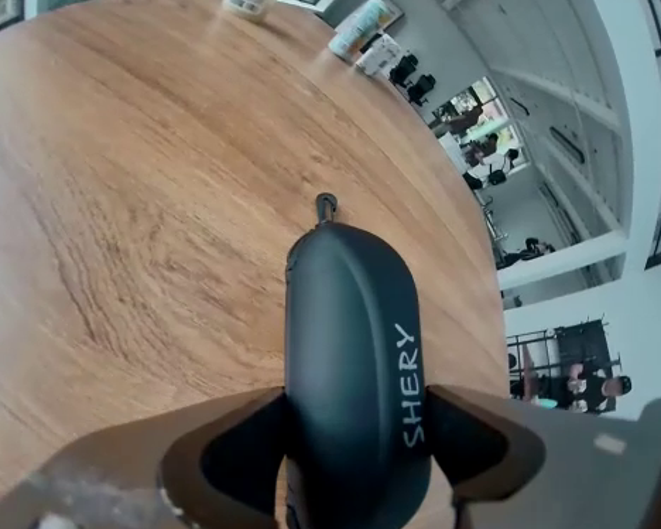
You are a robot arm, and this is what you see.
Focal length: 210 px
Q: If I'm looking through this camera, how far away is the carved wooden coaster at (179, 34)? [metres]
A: I can't find the carved wooden coaster in this picture.
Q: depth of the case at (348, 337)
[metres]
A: The distance from the camera to the case at (348, 337) is 0.093 m.
